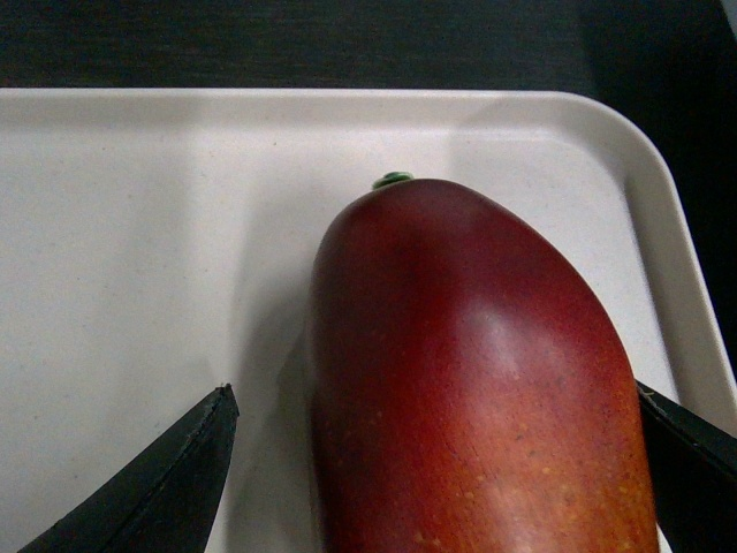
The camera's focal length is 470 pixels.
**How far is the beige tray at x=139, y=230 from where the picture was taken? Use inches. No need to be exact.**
5 inches

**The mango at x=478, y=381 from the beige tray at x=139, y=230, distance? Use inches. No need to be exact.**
4 inches

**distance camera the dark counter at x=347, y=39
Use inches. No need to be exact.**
6 inches

